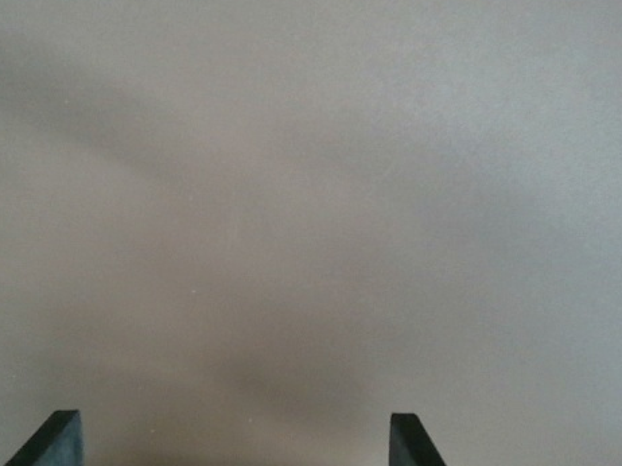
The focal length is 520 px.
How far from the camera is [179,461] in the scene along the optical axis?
43.6 cm

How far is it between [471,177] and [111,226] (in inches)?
9.81

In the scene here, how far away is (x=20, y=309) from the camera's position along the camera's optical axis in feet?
1.176

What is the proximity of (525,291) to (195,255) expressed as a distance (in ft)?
0.829

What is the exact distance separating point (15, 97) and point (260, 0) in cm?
15.9

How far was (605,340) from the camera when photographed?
44.4cm

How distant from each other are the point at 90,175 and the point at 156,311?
11.0cm

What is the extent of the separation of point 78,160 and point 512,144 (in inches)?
11.30

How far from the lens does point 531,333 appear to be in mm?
431

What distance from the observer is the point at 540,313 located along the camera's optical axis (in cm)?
42.4

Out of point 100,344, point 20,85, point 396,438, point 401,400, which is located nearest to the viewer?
point 396,438

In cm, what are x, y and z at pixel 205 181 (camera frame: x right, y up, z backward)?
(-7.0, 3.4, -34.2)

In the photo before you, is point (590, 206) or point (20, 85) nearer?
point (20, 85)

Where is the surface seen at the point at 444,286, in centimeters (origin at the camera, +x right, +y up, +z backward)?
(10.0, -4.0, -40.1)

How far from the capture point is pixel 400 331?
0.413 m

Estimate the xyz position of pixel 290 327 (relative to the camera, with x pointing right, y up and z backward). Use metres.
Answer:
(-0.017, -0.072, -0.397)

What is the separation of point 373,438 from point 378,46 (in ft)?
1.049

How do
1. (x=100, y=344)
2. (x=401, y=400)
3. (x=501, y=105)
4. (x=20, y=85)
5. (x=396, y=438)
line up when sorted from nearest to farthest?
(x=396, y=438), (x=20, y=85), (x=501, y=105), (x=100, y=344), (x=401, y=400)

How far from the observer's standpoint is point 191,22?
304 millimetres

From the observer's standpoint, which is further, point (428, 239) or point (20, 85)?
point (428, 239)

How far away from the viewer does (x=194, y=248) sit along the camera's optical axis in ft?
1.180

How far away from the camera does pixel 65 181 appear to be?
12.92 inches

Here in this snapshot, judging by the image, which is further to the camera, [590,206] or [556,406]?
[556,406]
